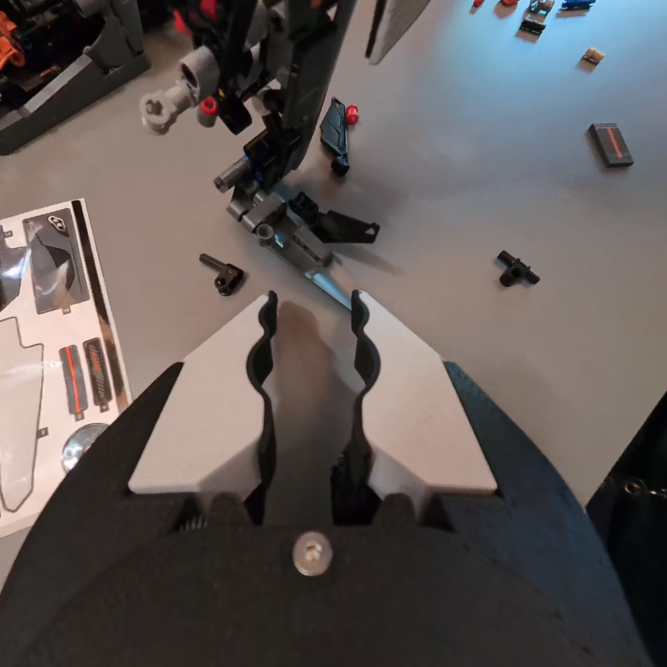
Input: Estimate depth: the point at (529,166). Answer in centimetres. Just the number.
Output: 20.4
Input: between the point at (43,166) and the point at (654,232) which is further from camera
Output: point at (654,232)
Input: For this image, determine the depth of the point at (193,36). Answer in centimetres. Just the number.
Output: 8.0
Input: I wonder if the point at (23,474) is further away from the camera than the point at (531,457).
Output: Yep.
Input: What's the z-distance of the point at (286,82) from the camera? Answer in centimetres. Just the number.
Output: 10.1
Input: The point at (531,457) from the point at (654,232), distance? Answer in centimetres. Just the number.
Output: 21.3
